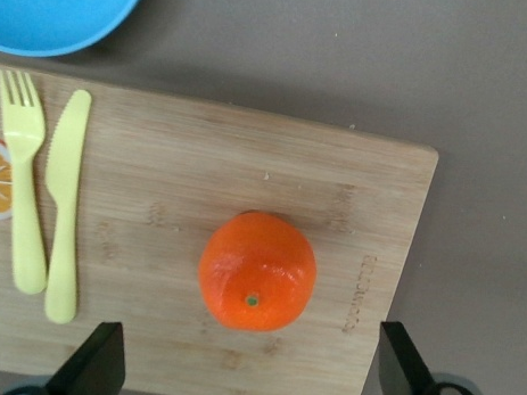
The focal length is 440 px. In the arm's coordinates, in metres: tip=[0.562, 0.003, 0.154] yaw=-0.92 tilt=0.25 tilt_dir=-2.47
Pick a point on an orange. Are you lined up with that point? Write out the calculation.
Orange: pixel (257, 269)
Where the gripper would land: (263, 185)
Gap right in the picture ≈ -0.002 m
Gap up in the picture ≈ -0.031 m
Picture right, in the arm's axes = (cos(yaw), sin(yaw)) = (cos(-0.92), sin(-0.92)) = (0.606, -0.796)
Picture up, in the arm's axes = (-sin(yaw), cos(yaw)) = (0.796, 0.606)
Move = gap right · picture right + gap up · picture up = -0.002 · (0.606, -0.796) + (-0.031) · (0.796, 0.606) = (-0.026, -0.017) m
Target = tip + move = (0.562, 0.003) + (-0.026, -0.017) = (0.536, -0.014) m
Distance to move = √((-0.026)² + (-0.017)²) = 0.031 m
Lined up (within 0.02 m)? 0.031 ≥ 0.02, so no
